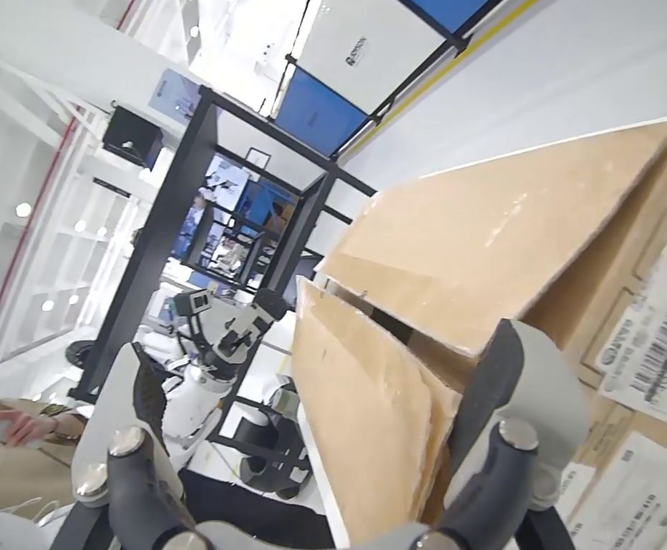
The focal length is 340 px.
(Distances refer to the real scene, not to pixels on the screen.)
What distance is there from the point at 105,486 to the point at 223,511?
3.141ft

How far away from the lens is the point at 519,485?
6.2 centimetres

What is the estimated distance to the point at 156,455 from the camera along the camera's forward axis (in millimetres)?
74

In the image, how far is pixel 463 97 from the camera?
216.2 centimetres

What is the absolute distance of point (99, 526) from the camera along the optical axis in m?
0.068

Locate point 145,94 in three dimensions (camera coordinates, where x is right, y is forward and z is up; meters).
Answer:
(-1.863, 3.504, 1.773)

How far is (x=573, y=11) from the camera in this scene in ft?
5.069

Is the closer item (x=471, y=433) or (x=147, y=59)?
(x=471, y=433)

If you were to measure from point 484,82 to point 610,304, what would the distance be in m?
2.308

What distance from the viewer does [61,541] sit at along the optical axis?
2.49 inches

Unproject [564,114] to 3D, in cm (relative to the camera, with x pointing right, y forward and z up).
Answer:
(87.9, 132.9, 60.7)

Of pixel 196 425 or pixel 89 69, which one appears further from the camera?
pixel 89 69

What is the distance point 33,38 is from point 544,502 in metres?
4.823

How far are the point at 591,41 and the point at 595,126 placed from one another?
49.7 centimetres

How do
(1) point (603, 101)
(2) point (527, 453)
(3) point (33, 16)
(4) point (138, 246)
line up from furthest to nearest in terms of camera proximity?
(3) point (33, 16)
(1) point (603, 101)
(4) point (138, 246)
(2) point (527, 453)

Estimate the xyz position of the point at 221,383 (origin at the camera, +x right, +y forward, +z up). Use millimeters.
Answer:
(-174, 529, -173)

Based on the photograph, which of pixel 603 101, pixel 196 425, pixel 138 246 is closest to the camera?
pixel 196 425

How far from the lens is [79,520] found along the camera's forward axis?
6.7cm

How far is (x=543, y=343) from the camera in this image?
8.5 centimetres

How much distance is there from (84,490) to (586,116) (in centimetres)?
160.7

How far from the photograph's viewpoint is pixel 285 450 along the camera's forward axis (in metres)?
1.394

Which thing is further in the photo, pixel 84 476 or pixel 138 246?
pixel 138 246
